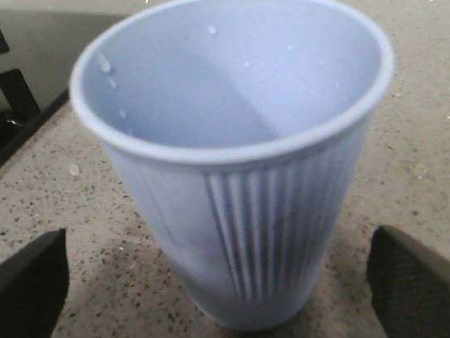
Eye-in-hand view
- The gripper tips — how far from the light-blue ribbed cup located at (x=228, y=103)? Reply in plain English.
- The light-blue ribbed cup located at (x=228, y=103) sits 61 millimeters from the gripper's fingertips.
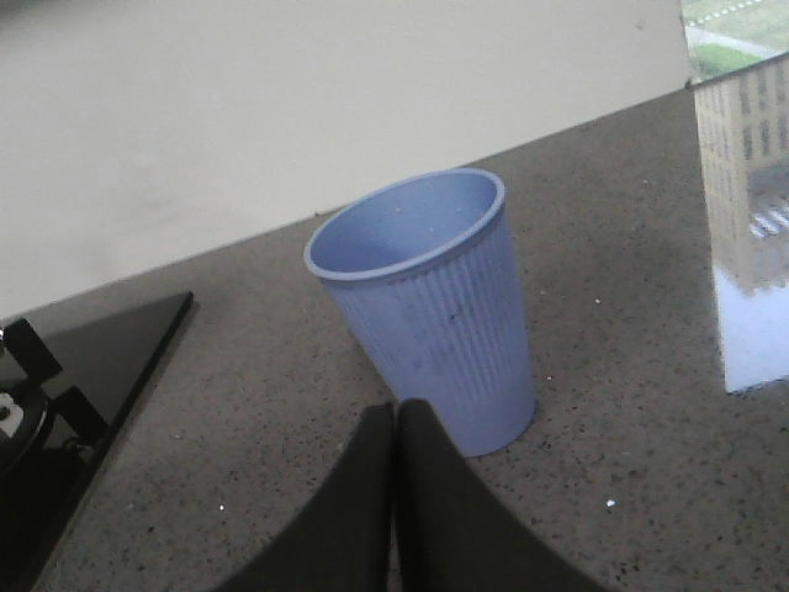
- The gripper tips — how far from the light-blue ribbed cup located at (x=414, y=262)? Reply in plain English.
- The light-blue ribbed cup located at (x=414, y=262) sits 91 millimeters from the gripper's fingertips.
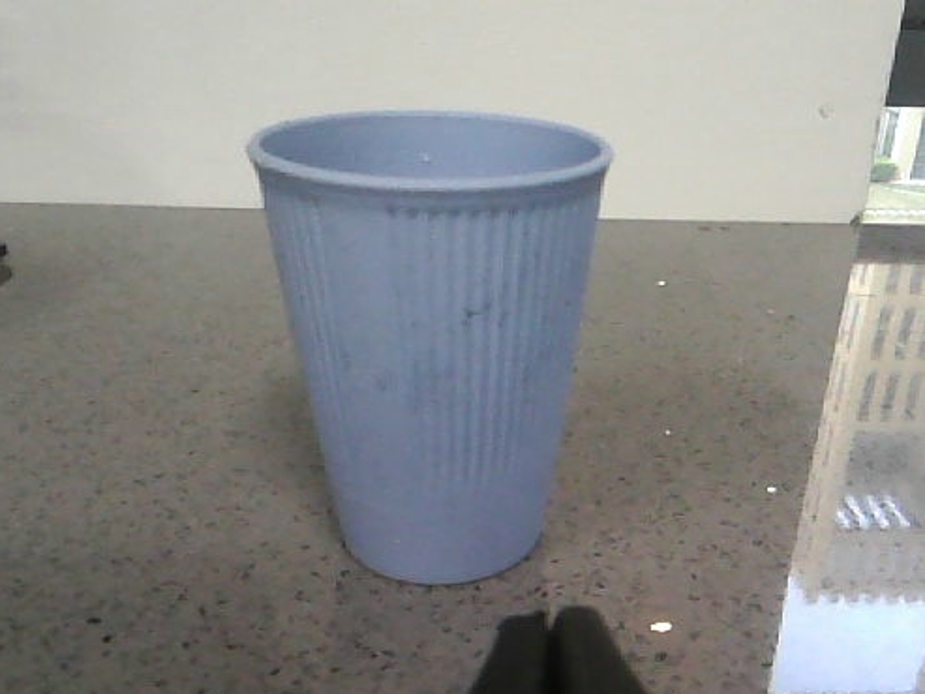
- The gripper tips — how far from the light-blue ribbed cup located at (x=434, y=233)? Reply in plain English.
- The light-blue ribbed cup located at (x=434, y=233) sits 100 millimeters from the gripper's fingertips.
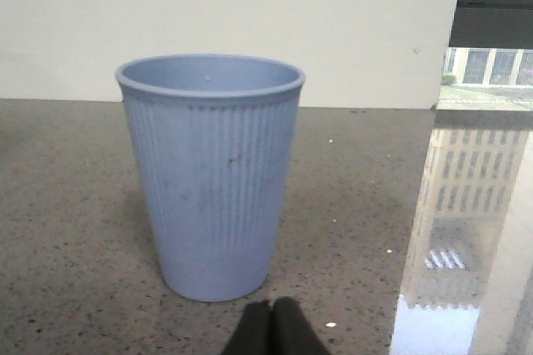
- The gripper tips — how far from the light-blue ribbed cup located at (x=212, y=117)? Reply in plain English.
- The light-blue ribbed cup located at (x=212, y=117) sits 98 millimeters from the gripper's fingertips.
